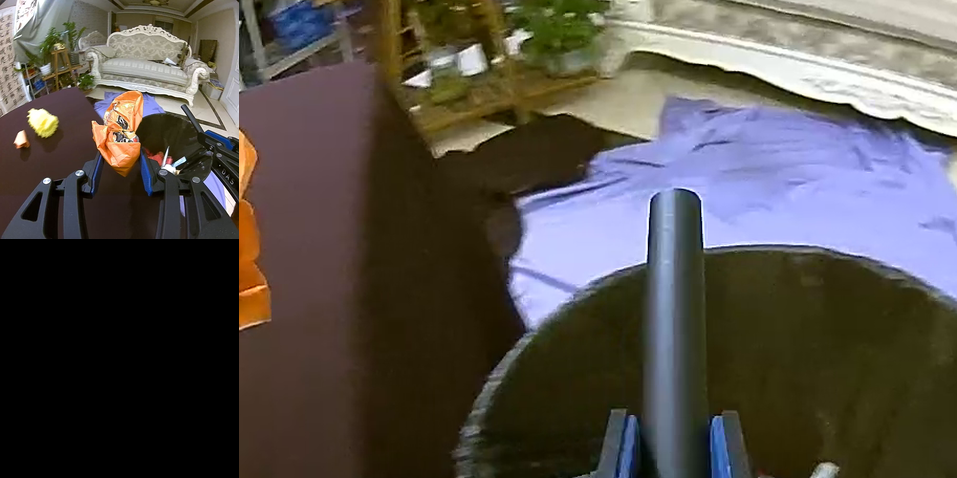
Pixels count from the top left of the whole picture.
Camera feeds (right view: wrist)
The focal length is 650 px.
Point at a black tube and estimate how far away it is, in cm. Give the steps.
Location: (675, 353)
Edge pixels: (642, 383), (706, 382)
Size in pixels = √((706 - 642)² + (383 - 382)²) = 64 px
True size ≈ 1.3 cm
Depth = focal length · true size / size in pixels = 650 · 1.3 / 64 = 13.2 cm
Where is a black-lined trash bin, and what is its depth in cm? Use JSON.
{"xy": [885, 310], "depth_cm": 34.1}
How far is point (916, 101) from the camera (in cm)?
143.4
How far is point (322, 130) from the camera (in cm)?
33.6
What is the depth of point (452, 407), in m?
0.289
